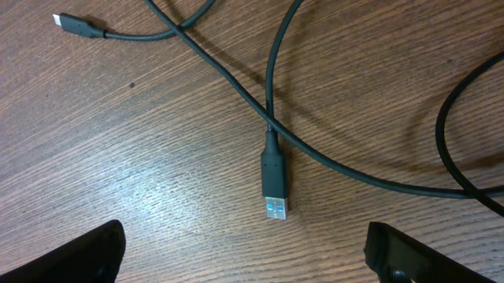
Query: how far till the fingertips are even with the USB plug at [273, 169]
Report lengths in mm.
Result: 50 millimetres
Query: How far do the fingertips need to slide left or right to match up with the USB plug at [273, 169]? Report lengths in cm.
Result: 1.3 centimetres right
